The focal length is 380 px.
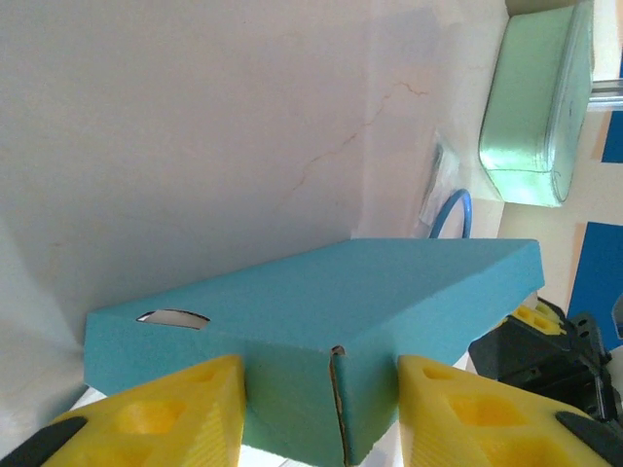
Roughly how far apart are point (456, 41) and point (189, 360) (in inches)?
16.73

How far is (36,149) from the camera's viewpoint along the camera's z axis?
135 millimetres

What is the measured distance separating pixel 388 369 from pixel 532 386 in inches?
7.92

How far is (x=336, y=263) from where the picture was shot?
0.20 metres

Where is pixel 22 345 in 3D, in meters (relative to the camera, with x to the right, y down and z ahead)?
(-0.108, 0.042, 0.141)

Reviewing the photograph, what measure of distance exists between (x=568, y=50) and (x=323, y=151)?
0.42m

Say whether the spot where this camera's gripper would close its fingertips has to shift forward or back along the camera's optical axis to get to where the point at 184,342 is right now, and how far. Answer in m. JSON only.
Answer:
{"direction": "forward", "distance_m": 0.018}

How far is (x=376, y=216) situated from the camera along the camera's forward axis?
0.33 meters

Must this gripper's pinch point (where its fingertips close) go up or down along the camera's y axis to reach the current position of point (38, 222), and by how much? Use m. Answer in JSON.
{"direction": "up", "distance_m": 0.039}

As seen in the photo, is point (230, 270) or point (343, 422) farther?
point (230, 270)

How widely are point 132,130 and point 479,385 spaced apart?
15.6 cm

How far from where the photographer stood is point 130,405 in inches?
2.71

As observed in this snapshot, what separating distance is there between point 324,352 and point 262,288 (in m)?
0.08

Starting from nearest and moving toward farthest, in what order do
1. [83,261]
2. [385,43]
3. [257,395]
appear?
1. [257,395]
2. [83,261]
3. [385,43]

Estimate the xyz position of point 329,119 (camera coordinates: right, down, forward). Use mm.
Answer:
(12, -77, 260)

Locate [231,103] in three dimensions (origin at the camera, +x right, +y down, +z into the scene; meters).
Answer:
(-0.041, -0.066, 0.195)

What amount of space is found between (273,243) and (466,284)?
127 mm

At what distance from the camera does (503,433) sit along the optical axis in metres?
0.06

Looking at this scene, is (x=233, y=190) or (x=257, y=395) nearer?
(x=257, y=395)

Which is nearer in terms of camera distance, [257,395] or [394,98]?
[257,395]

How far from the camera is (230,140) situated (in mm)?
199

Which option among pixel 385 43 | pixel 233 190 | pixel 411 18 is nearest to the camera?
pixel 233 190

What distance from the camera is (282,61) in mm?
218

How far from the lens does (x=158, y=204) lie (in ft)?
0.57

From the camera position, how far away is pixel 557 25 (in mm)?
487

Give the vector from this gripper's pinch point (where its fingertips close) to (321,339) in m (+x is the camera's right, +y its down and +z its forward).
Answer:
(0.001, -0.010, -0.004)

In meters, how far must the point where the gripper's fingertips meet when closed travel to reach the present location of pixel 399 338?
0.02
